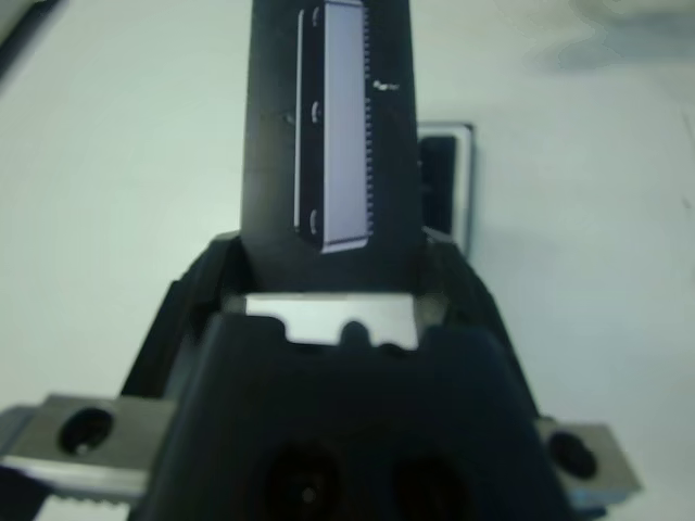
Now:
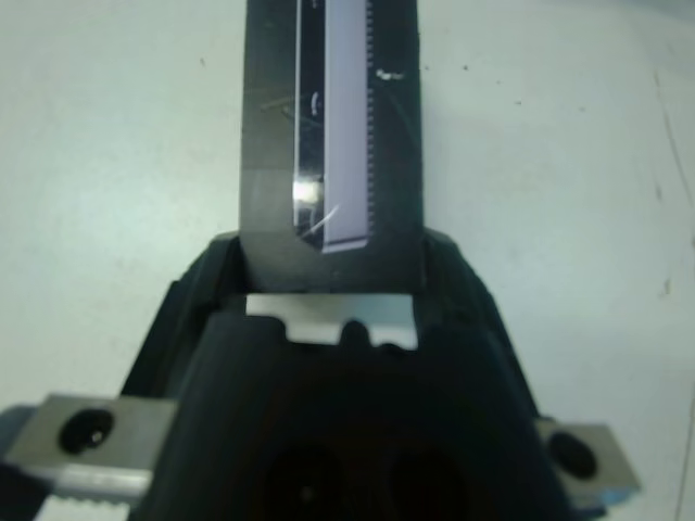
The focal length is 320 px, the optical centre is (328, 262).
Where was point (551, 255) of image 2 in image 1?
[582, 249]
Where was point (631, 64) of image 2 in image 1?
[656, 110]
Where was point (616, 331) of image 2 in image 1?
[646, 306]
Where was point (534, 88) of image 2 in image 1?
[566, 138]
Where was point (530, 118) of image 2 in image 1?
[563, 158]
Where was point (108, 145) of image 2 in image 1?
hidden
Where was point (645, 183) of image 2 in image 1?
[671, 196]
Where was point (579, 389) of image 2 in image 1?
[611, 346]
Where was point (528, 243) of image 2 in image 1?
[562, 241]
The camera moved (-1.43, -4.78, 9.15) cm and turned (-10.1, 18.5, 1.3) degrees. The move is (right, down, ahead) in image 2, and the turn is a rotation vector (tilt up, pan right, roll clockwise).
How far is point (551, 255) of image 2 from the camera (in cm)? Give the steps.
Same point in image 1: (582, 249)
Lens distortion: small
Corrected for the turn = (582, 249) rotated by (10.1, -18.5, -1.3) degrees = (447, 194)
Shift in x = 447 - 551 = -104 px
Pixels from centre = 447 - 328 = 119 px
Depth = (focal length * move right - pixels from centre * move ahead) / shift = (320 * (-1.43) - 119 * 9.15) / (-104) = (-457.6 - 1088.85) / (-104) = -1546.45 / (-104) = 14.9 cm
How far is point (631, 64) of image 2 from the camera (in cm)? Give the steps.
Same point in image 1: (656, 110)
Lens distortion: too large to triangulate
Depth: about 17.3 cm
